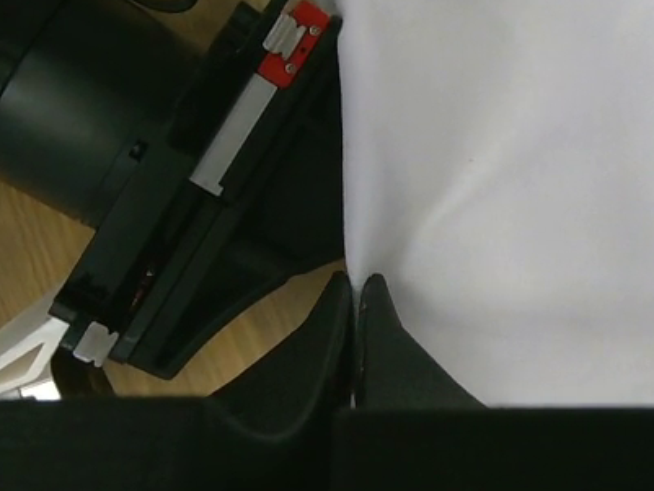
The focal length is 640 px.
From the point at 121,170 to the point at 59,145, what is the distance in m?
0.01

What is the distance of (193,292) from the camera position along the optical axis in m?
0.16

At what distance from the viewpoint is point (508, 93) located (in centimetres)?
18.1

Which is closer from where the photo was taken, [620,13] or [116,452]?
[116,452]

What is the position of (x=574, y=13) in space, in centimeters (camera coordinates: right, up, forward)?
(7.4, 6.9, 18.0)

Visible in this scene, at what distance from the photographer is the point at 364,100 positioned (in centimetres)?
16.3

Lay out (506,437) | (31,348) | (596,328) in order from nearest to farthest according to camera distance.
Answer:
(506,437) → (31,348) → (596,328)

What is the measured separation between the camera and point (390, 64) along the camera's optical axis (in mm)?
164

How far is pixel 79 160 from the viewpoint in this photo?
5.97 inches

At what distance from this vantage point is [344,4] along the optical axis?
158 millimetres

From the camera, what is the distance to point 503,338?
19.6cm

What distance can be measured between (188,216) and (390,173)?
5.3cm

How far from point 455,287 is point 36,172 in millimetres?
115

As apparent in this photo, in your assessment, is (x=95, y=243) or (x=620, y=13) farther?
(x=620, y=13)

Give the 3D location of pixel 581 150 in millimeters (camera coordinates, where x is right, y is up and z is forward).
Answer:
(77, 29, 186)

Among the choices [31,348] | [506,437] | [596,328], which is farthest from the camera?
[596,328]

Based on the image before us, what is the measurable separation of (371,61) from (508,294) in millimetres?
82

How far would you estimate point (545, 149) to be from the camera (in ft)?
0.61

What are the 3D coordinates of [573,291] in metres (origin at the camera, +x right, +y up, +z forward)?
(0.077, -0.014, 0.193)

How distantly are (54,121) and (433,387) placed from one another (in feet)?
0.36

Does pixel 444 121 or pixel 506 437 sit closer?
pixel 506 437

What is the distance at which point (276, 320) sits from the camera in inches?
9.20

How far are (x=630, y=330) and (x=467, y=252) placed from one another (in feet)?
0.20
